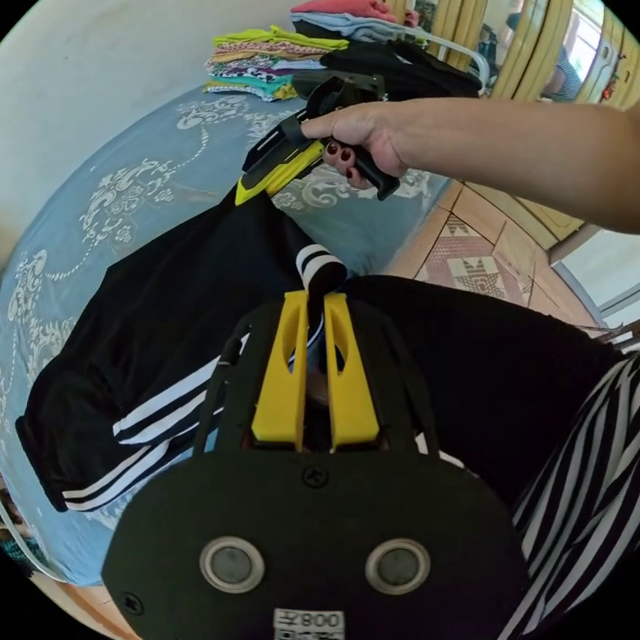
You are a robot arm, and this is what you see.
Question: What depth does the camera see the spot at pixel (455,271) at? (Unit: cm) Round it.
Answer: It's about 122 cm away.

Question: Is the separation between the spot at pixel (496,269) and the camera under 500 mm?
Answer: No

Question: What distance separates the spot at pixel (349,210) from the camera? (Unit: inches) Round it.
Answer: It's about 17 in away.

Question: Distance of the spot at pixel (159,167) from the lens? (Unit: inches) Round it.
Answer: It's 20 in away.

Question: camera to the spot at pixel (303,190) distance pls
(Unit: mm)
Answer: Approximately 443 mm.

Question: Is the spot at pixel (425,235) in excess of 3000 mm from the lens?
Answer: No

